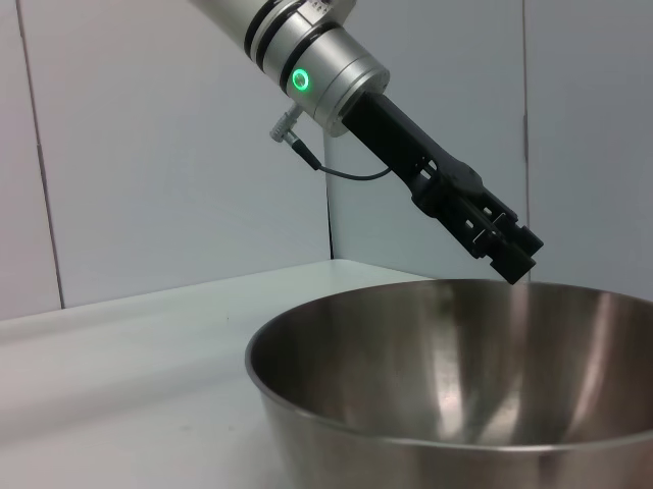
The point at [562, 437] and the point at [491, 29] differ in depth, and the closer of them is the point at [562, 437].
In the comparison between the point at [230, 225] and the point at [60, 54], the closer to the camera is the point at [60, 54].
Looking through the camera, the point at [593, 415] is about 34.3 cm away.
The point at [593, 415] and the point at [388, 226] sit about 54.7 cm from each other.
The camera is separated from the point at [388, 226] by 87.2 cm.
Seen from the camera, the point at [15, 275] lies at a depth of 75.9 cm.
